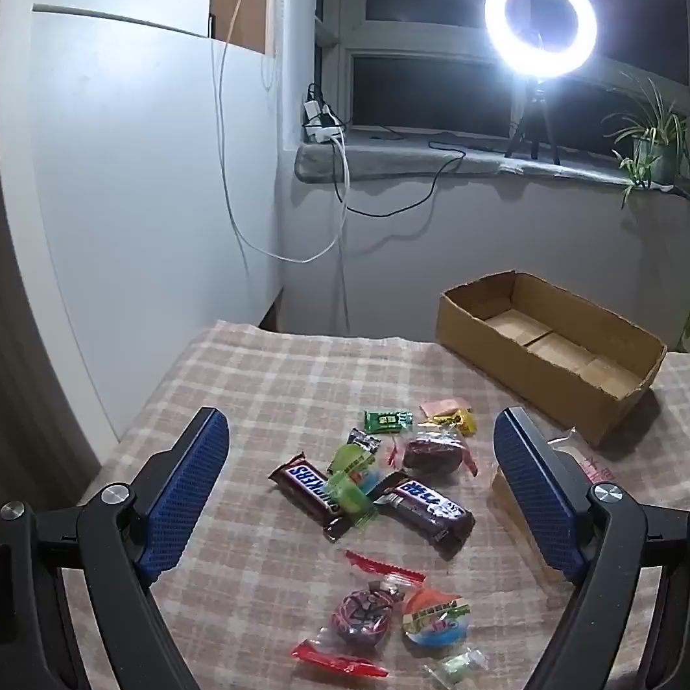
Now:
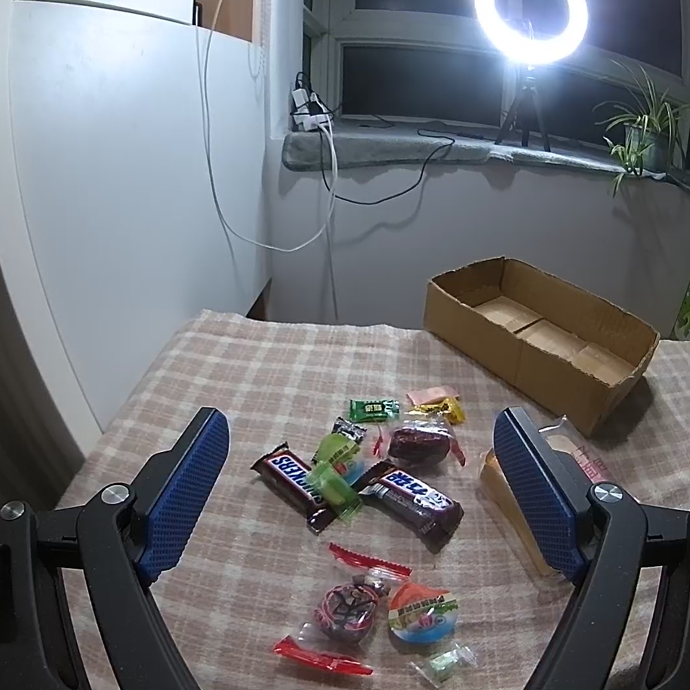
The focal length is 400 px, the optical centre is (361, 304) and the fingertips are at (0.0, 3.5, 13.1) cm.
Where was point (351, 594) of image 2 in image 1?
[367, 599]
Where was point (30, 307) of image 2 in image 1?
[48, 315]
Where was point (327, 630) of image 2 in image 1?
[343, 634]
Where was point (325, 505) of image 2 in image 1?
[341, 513]
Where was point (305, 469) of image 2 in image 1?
[321, 478]
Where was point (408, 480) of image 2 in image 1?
[421, 490]
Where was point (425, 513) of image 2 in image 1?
[439, 522]
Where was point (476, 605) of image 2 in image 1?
[488, 610]
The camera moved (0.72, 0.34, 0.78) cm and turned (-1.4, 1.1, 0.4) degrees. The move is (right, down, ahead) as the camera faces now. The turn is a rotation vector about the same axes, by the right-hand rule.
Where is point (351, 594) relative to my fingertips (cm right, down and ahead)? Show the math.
Match in image 1: (367, 599)
Lens distortion: too large to triangulate
Depth ~ 18.6 cm
Right of the camera ~ -0.6 cm
Down from the camera ~ 16.7 cm
Offset = (right, down, depth) - fingertips = (-0.6, 16.7, 18.6) - (0.0, 3.5, 13.1) = (-0.6, 13.2, 5.5) cm
Is that point where the fingertips would close? no
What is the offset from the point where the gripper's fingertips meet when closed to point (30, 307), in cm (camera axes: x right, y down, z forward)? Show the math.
Match in image 1: (48, 315)
Lens distortion: too large to triangulate
Depth ~ 22.4 cm
Right of the camera ~ -25.0 cm
Down from the camera ~ 0.2 cm
Offset = (right, down, depth) - fingertips = (-25.0, 0.2, 22.4) - (0.0, 3.5, 13.1) = (-25.0, -3.3, 9.3) cm
Is that point where the fingertips would close? no
